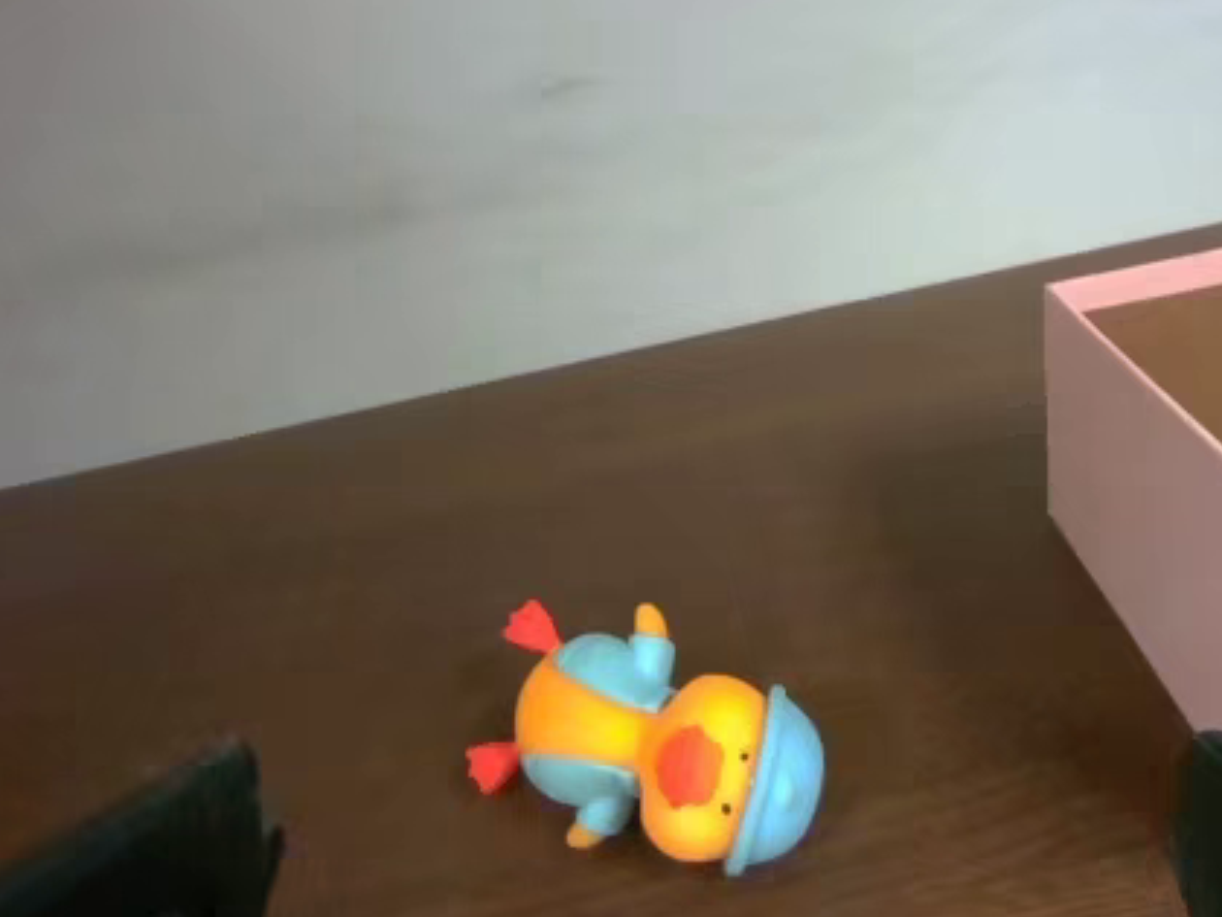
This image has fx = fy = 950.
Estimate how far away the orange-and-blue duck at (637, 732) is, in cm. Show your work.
Actual size ≈ 9.7 cm
Edges: (519, 697), (819, 787)
Apparent size = √((819 - 519)² + (787 - 697)²) = 313 px
Distance = focal length × actual size / apparent size = 950 × 9.7 / 313 = 29.4 cm
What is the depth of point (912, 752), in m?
0.302
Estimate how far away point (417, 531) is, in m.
0.483
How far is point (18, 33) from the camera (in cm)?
50.7
